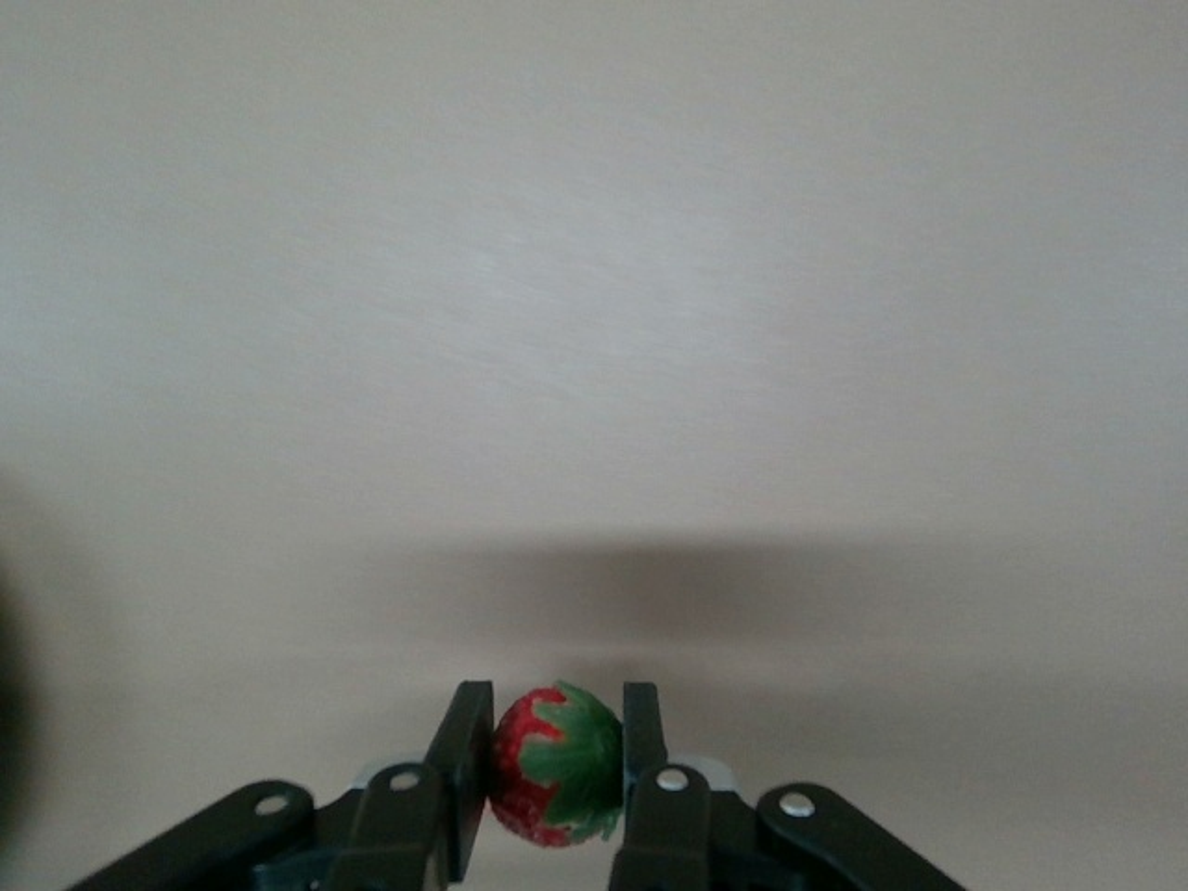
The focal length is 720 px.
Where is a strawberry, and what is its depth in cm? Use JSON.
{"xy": [555, 767], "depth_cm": 13.9}
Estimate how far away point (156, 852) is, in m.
0.10
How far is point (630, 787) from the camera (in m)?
0.12
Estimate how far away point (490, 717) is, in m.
0.16
